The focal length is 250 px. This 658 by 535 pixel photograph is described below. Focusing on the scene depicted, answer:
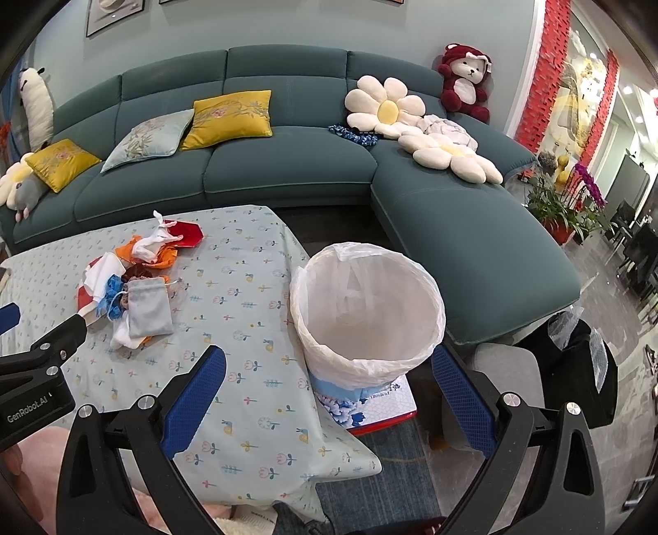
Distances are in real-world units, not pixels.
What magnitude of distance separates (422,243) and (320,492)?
76.9 cm

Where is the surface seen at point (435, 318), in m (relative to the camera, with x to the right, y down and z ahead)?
(0.173, 0.068, 0.392)

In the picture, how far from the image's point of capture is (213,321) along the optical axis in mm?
365

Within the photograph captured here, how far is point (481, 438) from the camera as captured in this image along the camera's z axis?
0.064 meters

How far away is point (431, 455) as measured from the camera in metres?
0.599

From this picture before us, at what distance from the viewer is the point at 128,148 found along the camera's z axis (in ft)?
2.512

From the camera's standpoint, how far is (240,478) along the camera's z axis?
8.69 inches

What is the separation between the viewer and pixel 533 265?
0.627 meters

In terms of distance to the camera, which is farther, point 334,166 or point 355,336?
point 334,166

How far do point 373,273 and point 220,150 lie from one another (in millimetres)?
852

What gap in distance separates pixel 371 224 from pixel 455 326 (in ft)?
2.761

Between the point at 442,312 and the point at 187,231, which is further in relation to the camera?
the point at 187,231

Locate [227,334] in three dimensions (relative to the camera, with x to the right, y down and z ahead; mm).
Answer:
(-155, 86, 354)

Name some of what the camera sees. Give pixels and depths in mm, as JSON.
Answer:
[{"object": "table", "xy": [247, 296], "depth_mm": 404}, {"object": "bin", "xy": [366, 313], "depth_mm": 562}]

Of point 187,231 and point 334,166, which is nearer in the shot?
point 187,231

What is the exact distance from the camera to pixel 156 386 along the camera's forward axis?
27.7 centimetres

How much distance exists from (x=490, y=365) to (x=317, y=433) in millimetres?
504

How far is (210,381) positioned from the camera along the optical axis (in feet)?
0.312
